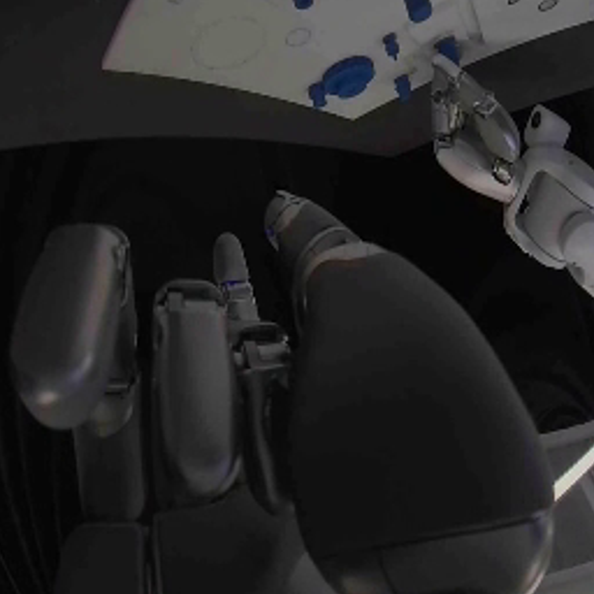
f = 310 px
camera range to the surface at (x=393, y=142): 699 millimeters.
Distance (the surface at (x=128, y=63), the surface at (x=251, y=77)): 125 millimeters.
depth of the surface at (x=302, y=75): 304 millimeters.
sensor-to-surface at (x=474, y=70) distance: 370 millimeters.
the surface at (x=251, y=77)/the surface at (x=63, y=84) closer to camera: The surface at (x=63, y=84).
